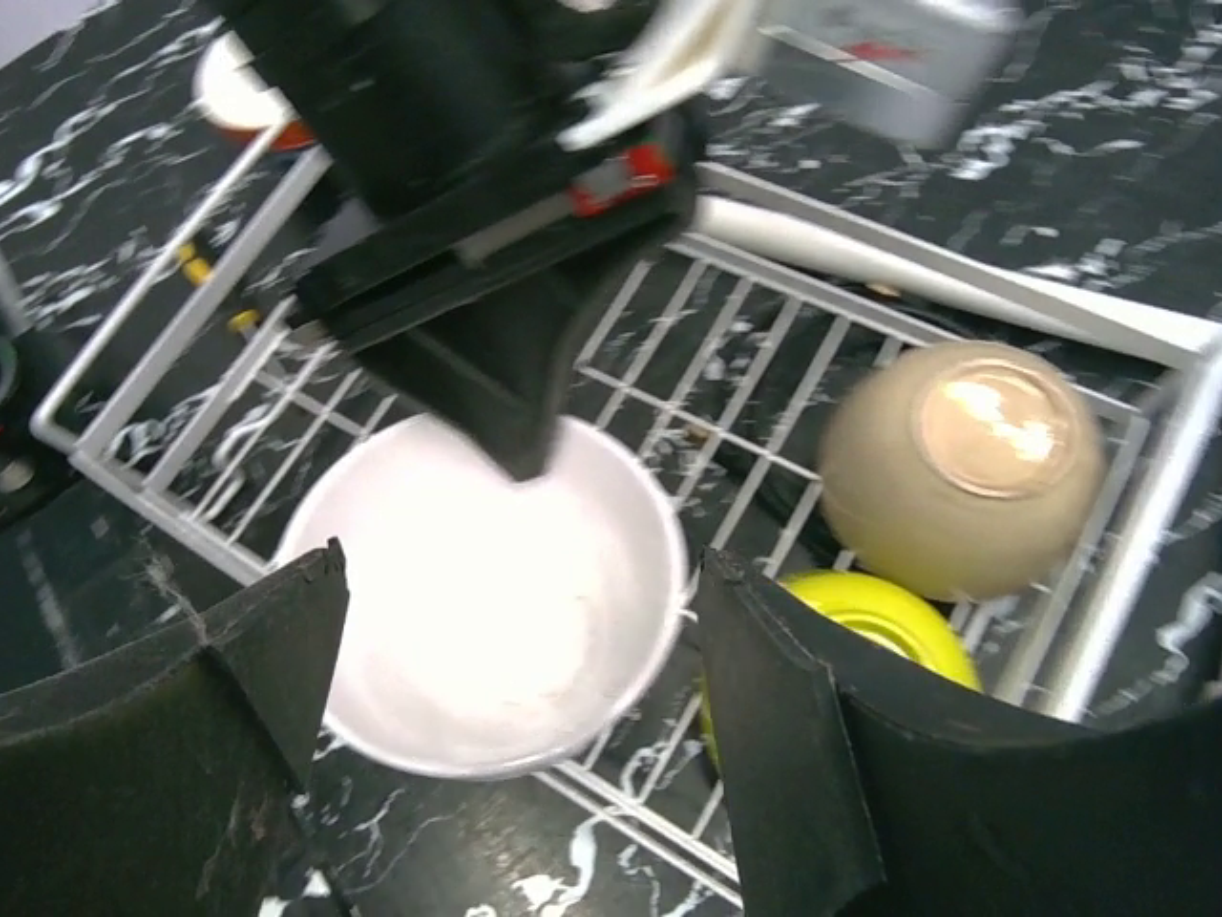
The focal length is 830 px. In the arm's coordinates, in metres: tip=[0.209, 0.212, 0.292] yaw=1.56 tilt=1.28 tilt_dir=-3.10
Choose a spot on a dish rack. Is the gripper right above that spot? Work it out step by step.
Dish rack: pixel (707, 400)
Where the gripper would land: (590, 663)
Offset right in the image ~ 0.046 m
Offset up in the image ~ 0.168 m
Image right, in the arm's axes = (cos(yaw), sin(yaw)) = (cos(1.56), sin(1.56)) = (0.011, 1.000)
Image up, in the arm's axes = (-sin(yaw), cos(yaw)) = (-1.000, 0.011)
Move = offset right * image right + offset up * image up = 0.046 * (0.011, 1.000) + 0.168 * (-1.000, 0.011) = (-0.167, 0.048) m
New position = tip + move = (0.209, 0.212) + (-0.167, 0.048) = (0.042, 0.260) m
Distance to move = sqrt((-0.167)**2 + 0.048**2) = 0.174 m
Lined up (within 0.02 m)? 0.174 >= 0.02, so no
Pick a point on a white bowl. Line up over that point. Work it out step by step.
White bowl: pixel (514, 577)
Where the gripper would land: (590, 663)
Offset right in the image ~ -0.025 m
Offset up in the image ~ 0.029 m
Image right, in the arm's axes = (cos(yaw), sin(yaw)) = (cos(1.56), sin(1.56)) = (0.011, 1.000)
Image up, in the arm's axes = (-sin(yaw), cos(yaw)) = (-1.000, 0.011)
Move = offset right * image right + offset up * image up = -0.025 * (0.011, 1.000) + 0.029 * (-1.000, 0.011) = (-0.029, -0.025) m
New position = tip + move = (0.209, 0.212) + (-0.029, -0.025) = (0.180, 0.187) m
Distance to move = sqrt((-0.029)**2 + (-0.025)**2) = 0.038 m
Lined up before moving (within 0.02 m)? 0.038 >= 0.02, so no
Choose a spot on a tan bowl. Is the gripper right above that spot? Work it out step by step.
Tan bowl: pixel (965, 434)
Where the gripper would land: (590, 663)
Offset right in the image ~ 0.139 m
Offset up in the image ~ 0.092 m
Image right, in the arm's axes = (cos(yaw), sin(yaw)) = (cos(1.56), sin(1.56)) = (0.011, 1.000)
Image up, in the arm's axes = (-sin(yaw), cos(yaw)) = (-1.000, 0.011)
Move = offset right * image right + offset up * image up = 0.139 * (0.011, 1.000) + 0.092 * (-1.000, 0.011) = (-0.090, 0.140) m
New position = tip + move = (0.209, 0.212) + (-0.090, 0.140) = (0.119, 0.352) m
Distance to move = sqrt((-0.090)**2 + 0.140**2) = 0.166 m
Lined up (within 0.02 m)? 0.166 >= 0.02, so no
